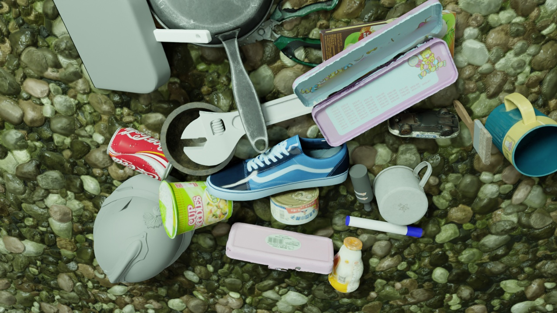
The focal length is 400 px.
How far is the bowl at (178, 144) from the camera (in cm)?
66.2
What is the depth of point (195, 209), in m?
0.643
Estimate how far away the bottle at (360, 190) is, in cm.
70.2
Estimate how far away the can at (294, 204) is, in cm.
69.8
